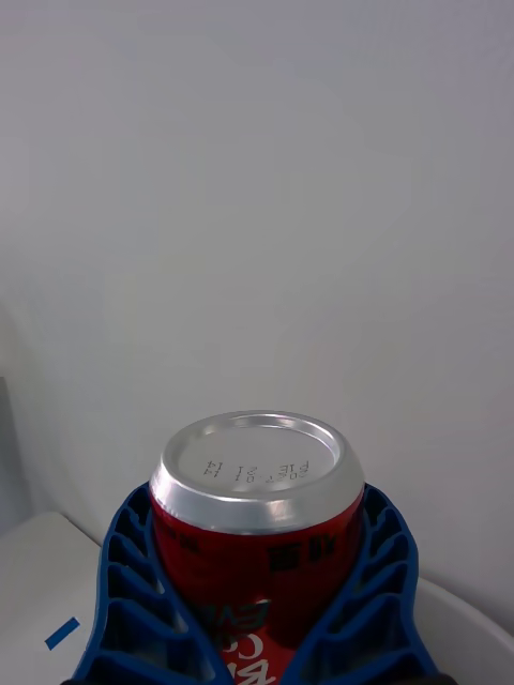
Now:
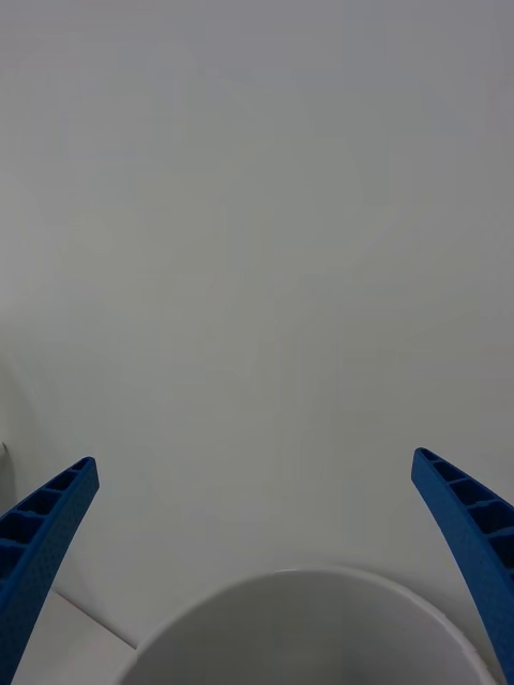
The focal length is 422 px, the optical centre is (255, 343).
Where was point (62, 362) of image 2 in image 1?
[40, 284]
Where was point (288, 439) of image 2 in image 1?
[329, 413]
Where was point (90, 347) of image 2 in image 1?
[69, 268]
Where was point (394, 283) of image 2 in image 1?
out of view
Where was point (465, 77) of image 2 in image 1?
out of view
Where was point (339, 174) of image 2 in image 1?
out of view
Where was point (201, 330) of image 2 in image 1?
[211, 255]
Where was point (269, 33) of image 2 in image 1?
out of view
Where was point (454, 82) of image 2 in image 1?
out of view
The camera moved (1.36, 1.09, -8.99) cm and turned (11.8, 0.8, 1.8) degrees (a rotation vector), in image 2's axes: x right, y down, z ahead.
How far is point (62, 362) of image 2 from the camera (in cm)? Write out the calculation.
Match in image 1: (40, 284)
Lens distortion: small
Without the rotation = (40, 284) rotated by (-11.8, -0.8, -1.8) degrees = (33, 378)
Disparity in x = 33 − 62 = -29 px
Pixels from centre = 33 − 255 = -222 px
Depth = (focal length × move right − pixels from centre × move ahead) / disparity = (422 × 1.36 − (-222) × (-8.99)) / (-29) = (573.92 − 1995.78) / (-29) = -1421.86 / (-29) = 49.0 cm
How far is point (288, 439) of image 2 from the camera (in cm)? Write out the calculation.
Match in image 1: (329, 413)
Lens distortion: small
Without the rotation = (329, 413) rotated by (-11.8, -0.8, -1.8) degrees = (331, 504)
Disparity in y = 504 − 439 = 65 px
Pixels from centre = 504 − 343 = 161 px
Depth = (focal length × move down − pixels from centre × move ahead) / disparity = (422 × 1.09 − 161 × (-8.99)) / 65 = (459.98 − (-1447.39)) / 65 = 1907.37 / 65 = 29.3 cm
